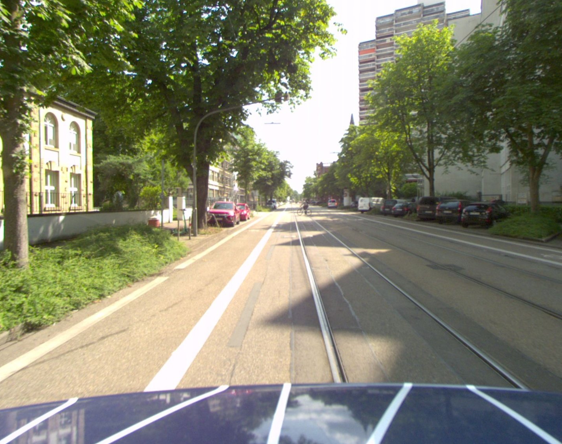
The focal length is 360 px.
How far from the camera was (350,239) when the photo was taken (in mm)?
14776

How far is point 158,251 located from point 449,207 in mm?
18343

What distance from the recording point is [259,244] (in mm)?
14458

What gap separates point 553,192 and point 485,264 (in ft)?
82.4

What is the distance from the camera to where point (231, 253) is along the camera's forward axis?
40.1 ft

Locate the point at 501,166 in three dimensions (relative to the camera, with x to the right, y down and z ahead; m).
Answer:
(24.17, -6.16, 38.31)

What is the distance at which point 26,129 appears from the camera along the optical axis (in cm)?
581

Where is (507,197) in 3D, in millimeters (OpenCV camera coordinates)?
(21763, -2374, 33638)

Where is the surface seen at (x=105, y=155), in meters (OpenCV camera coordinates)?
(-15.74, -6.04, 32.16)

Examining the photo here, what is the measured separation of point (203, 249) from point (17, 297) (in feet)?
27.1

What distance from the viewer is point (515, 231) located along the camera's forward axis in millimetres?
14451

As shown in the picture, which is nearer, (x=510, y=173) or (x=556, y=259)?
(x=556, y=259)

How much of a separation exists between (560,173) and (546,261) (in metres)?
23.7

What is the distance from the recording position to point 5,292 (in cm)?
531

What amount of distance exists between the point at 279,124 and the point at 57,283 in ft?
95.5

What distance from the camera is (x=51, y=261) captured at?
6.50m

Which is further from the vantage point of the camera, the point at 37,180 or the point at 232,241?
the point at 37,180

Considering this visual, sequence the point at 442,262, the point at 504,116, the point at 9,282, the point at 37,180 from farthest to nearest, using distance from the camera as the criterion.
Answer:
the point at 37,180 → the point at 504,116 → the point at 442,262 → the point at 9,282

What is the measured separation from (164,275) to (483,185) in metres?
47.1

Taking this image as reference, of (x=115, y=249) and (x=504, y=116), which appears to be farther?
(x=504, y=116)

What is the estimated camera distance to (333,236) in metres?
16.0

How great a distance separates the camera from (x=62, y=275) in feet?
21.7

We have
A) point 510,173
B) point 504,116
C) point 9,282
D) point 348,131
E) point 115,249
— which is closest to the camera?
point 9,282
